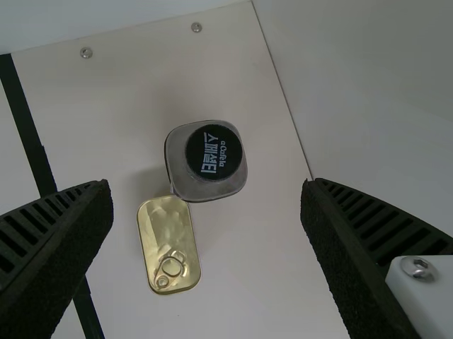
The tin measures 0.054 metres across.
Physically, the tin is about 0.100 metres in length.
